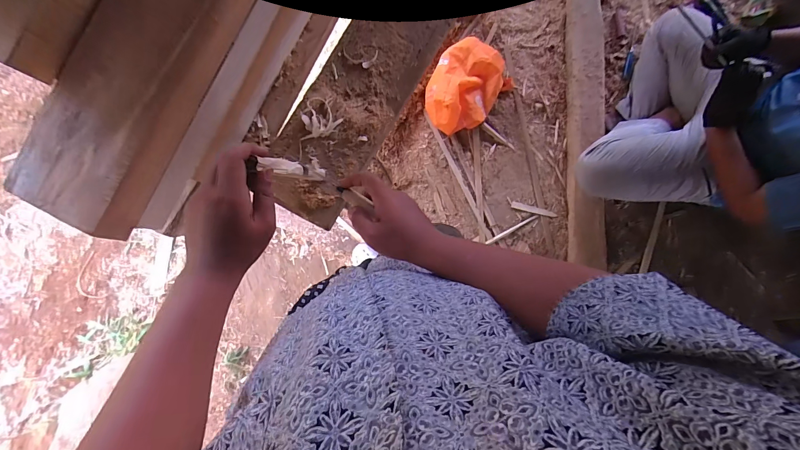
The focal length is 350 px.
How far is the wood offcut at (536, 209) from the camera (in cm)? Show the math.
Edge pixels: (510, 204), (557, 216)
Actual span: about 18.1 cm
Span in the image = sqrt((557 - 510)^2 + (216 - 204)^2) = 49 px
Depth = focal length * actual span / span in the image = 350 * 18.1 / 49 = 129.3 cm
